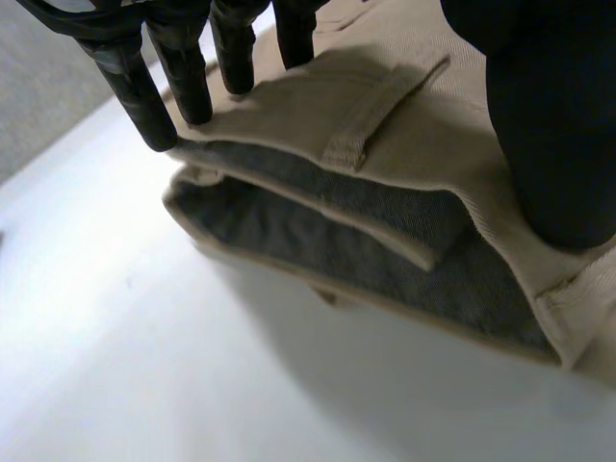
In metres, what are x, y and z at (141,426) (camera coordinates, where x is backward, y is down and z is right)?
(-0.169, 0.087, -0.075)

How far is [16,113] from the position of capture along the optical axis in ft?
1.860

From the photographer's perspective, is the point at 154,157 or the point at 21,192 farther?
the point at 21,192

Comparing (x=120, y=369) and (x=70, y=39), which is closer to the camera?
(x=120, y=369)

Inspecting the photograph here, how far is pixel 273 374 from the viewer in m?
0.170

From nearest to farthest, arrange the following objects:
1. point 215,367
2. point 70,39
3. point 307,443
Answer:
point 307,443
point 215,367
point 70,39

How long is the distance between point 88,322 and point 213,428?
11.8cm

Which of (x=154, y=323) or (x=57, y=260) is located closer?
(x=154, y=323)

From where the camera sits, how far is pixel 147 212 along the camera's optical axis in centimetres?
28.0

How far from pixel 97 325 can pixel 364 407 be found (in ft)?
0.532

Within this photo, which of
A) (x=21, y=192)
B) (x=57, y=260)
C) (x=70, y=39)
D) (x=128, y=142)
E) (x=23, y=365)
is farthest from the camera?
(x=70, y=39)

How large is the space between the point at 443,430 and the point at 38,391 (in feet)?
0.681

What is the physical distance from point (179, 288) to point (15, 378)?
11.0 cm

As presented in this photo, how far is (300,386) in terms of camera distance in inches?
6.46

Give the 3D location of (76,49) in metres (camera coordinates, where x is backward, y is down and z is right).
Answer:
(-0.580, -0.287, -0.360)

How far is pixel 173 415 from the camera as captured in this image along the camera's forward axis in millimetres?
167

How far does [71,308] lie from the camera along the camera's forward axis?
9.50 inches

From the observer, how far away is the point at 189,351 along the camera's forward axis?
188mm

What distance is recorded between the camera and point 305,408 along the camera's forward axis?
0.158 metres

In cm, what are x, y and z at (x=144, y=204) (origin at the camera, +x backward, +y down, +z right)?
(-29.0, -2.3, -12.6)

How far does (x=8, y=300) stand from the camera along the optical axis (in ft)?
0.933

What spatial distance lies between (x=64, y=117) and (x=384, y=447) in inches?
26.83

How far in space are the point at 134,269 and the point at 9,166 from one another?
1.680ft
